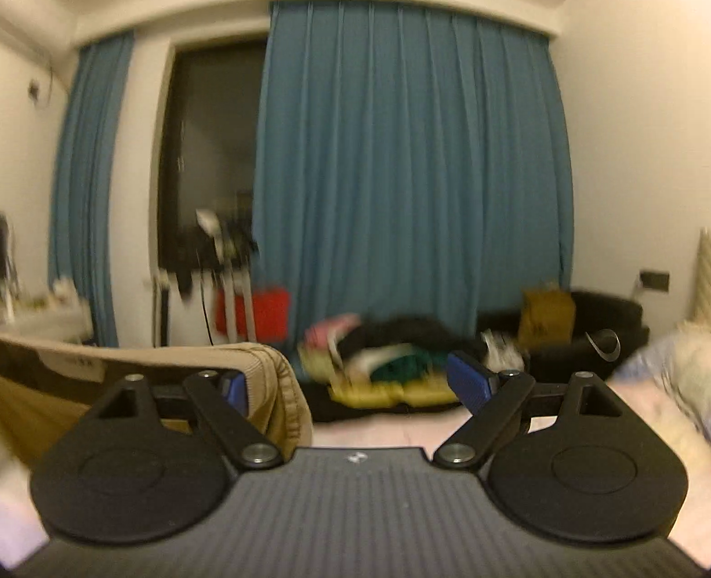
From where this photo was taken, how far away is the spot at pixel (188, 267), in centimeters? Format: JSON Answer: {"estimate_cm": 165.0}
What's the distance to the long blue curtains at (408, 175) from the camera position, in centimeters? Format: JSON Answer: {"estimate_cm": 155.8}
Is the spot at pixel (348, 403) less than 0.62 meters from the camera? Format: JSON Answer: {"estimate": false}
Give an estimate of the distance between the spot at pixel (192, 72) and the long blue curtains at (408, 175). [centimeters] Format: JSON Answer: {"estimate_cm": 150.0}
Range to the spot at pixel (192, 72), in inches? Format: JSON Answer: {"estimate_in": 63.3}
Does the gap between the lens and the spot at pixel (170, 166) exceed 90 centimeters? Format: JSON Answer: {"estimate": true}
